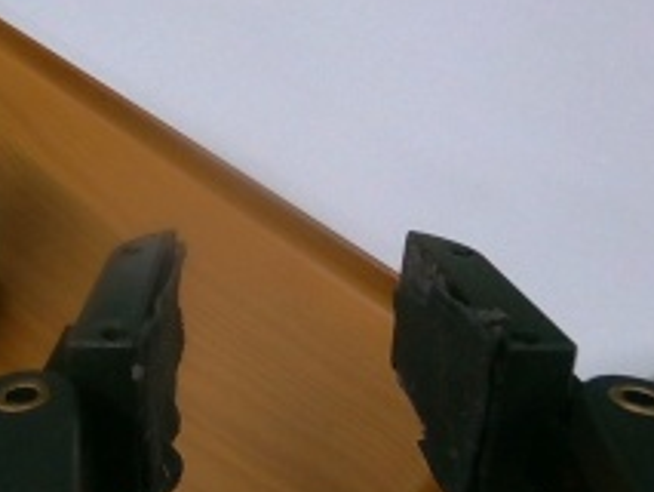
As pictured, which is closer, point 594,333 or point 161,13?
point 594,333

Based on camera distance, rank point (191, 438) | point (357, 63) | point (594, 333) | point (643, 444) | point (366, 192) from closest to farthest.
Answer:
point (643, 444) → point (191, 438) → point (594, 333) → point (366, 192) → point (357, 63)

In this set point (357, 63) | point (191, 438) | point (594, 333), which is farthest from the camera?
point (357, 63)

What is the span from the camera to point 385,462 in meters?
0.19

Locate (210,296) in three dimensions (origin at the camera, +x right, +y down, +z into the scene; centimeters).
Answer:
(-4.0, 1.7, 22.4)

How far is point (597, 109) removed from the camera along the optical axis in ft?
0.96

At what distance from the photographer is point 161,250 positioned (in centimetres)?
9.5

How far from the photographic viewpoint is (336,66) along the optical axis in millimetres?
306

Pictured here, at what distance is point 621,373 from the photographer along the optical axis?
0.718 feet

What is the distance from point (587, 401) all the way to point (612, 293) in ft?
0.58

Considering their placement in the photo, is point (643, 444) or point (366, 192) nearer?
point (643, 444)

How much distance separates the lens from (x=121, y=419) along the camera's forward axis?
7.2cm

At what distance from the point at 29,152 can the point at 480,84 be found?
0.19 meters

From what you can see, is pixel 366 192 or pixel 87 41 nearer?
pixel 366 192

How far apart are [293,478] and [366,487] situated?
0.02 meters

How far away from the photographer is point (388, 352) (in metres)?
0.22

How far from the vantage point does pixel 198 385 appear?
0.669 ft

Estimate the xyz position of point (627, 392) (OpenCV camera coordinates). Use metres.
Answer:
(0.031, 0.016, 0.076)

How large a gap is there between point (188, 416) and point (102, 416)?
0.13m

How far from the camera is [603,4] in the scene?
0.34 meters

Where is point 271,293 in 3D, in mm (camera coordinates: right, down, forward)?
(-19, 16, 227)
